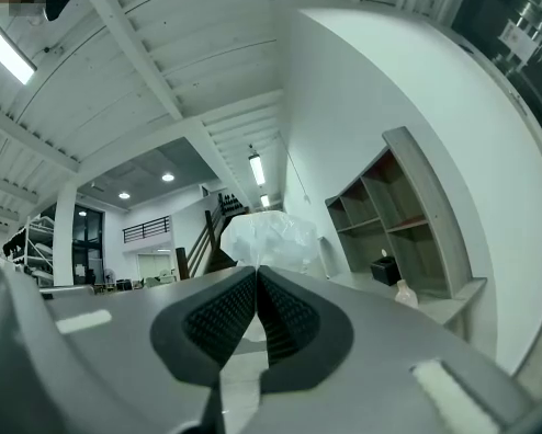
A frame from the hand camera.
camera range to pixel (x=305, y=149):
1.714 m
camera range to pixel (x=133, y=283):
5.963 m
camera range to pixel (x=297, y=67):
1.038 m
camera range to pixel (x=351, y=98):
0.702 m
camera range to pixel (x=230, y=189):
3.799 m
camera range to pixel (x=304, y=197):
2.532 m
